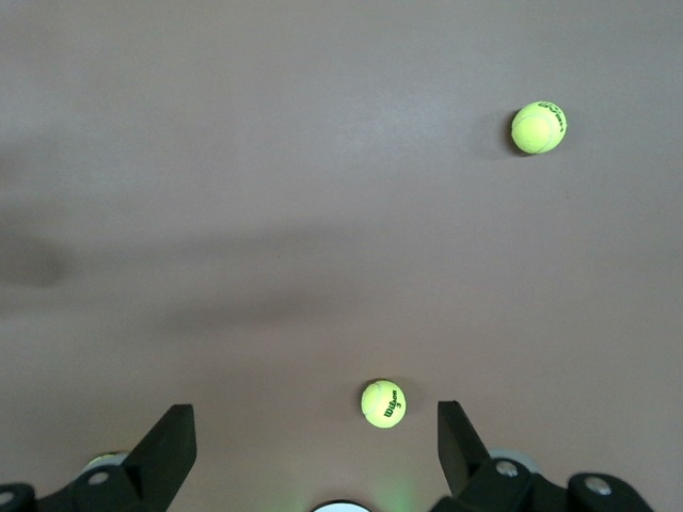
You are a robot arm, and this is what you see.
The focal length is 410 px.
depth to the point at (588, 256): 0.620 metres
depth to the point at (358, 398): 0.667 metres
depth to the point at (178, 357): 0.647 metres
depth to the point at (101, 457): 0.683 metres
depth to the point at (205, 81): 0.556 metres
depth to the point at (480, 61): 0.556 metres
